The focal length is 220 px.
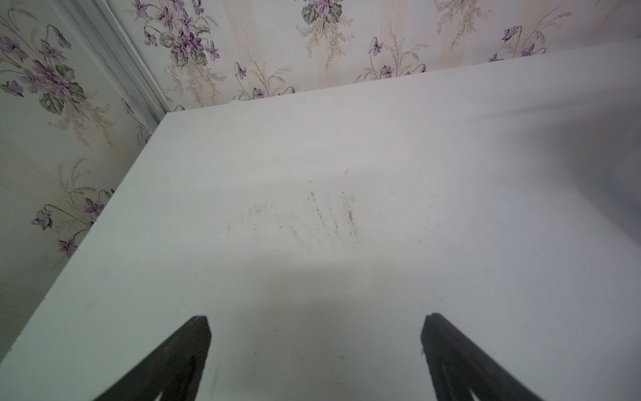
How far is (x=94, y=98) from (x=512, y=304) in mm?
526

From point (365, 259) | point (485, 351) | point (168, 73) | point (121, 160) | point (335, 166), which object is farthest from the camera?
point (168, 73)

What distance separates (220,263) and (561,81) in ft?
1.577

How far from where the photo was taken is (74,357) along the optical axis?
17.8 centimetres

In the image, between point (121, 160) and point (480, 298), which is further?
point (121, 160)

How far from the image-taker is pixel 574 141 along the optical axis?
9.34 inches

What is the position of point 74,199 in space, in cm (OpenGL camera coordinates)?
(-30.9, -0.2, -28.7)

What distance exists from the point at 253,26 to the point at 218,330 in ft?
1.263

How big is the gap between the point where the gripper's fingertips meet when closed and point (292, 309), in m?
0.088

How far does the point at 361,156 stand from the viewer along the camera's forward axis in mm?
270

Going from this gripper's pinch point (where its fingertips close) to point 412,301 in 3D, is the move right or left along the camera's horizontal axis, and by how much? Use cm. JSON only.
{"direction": "right", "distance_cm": 7.1}

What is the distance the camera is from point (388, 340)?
15.4 centimetres

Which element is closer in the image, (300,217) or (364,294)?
(364,294)

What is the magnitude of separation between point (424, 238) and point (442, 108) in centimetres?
19.8

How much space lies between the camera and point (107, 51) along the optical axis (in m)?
0.338

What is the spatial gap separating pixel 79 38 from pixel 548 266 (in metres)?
0.579

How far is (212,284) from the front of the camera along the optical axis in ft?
0.649

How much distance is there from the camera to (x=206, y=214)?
249mm

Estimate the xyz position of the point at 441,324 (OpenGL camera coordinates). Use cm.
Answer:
(4.6, -4.4, -8.3)

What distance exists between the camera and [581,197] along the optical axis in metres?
0.197

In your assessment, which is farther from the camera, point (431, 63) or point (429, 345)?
point (431, 63)

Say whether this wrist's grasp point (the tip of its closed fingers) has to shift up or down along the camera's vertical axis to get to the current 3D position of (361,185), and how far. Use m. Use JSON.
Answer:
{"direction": "up", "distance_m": 0.063}

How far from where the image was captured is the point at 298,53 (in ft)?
1.222

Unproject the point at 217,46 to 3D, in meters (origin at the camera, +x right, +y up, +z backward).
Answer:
(-0.159, 0.227, -0.362)

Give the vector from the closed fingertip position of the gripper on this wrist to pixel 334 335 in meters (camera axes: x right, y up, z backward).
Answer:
(0.013, -0.042, -0.066)

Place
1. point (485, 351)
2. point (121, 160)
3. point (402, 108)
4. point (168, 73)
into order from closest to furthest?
1. point (485, 351)
2. point (402, 108)
3. point (121, 160)
4. point (168, 73)

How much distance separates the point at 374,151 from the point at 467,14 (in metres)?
0.277
